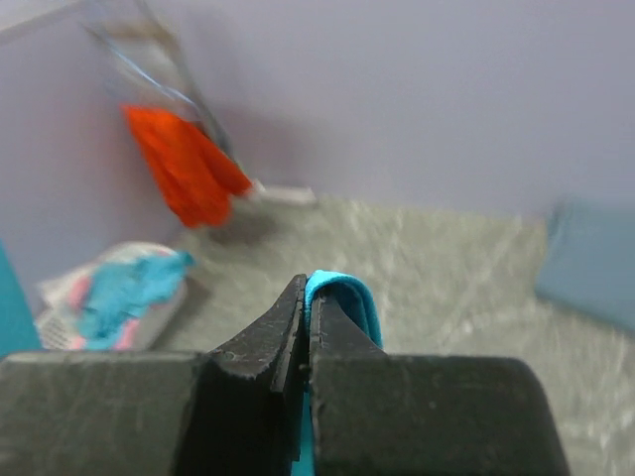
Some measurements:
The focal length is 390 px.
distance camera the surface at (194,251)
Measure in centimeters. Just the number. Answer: 96.7
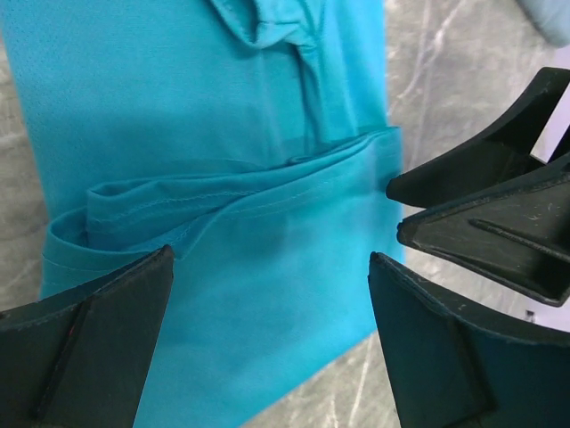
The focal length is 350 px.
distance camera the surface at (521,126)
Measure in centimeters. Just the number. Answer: 20.6
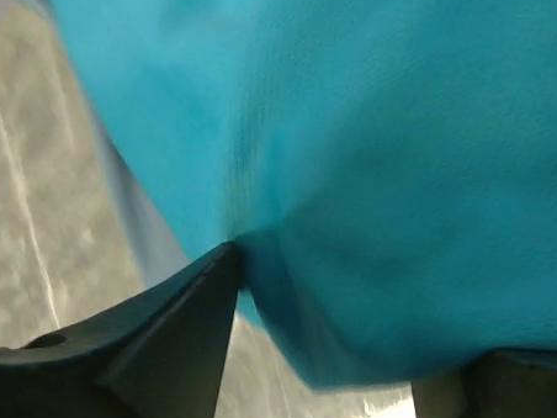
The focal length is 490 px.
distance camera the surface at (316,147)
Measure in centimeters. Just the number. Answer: 10.6
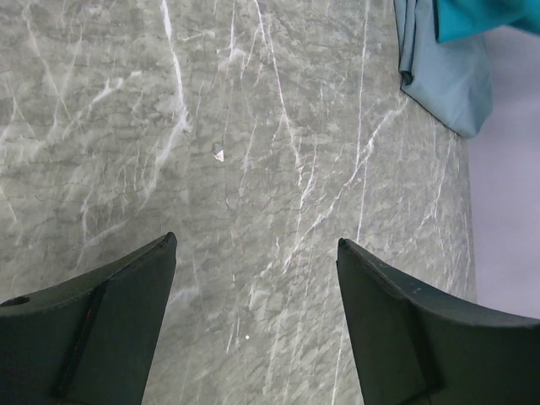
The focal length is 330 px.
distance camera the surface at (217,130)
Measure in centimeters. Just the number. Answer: 27.6
